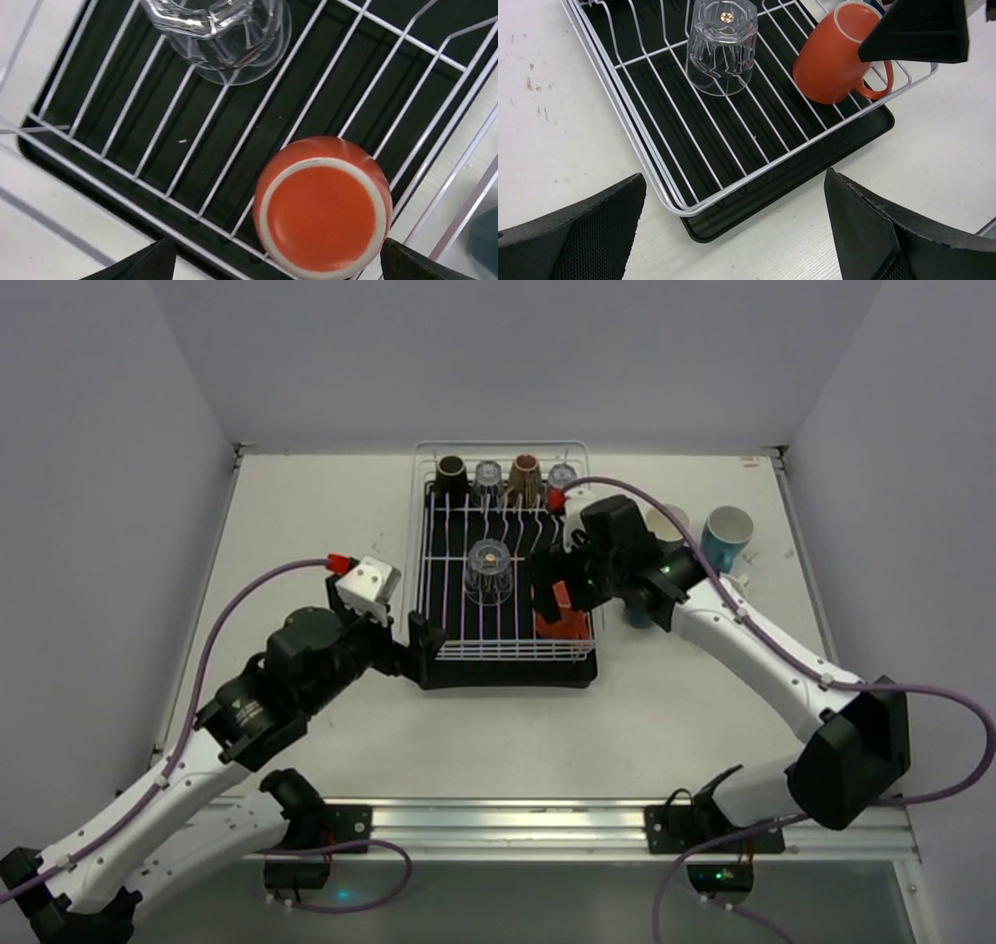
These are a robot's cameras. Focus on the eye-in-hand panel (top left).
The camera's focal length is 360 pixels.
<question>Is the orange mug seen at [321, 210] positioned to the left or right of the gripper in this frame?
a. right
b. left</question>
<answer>a</answer>
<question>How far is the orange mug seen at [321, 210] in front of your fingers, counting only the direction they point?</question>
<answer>1.6 centimeters</answer>
